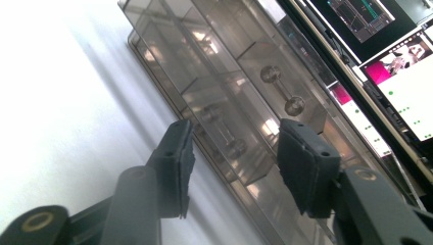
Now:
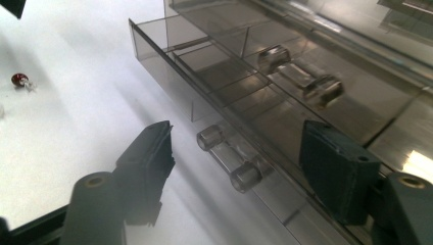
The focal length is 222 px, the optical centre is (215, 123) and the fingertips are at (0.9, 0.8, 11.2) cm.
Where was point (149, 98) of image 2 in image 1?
[105, 51]
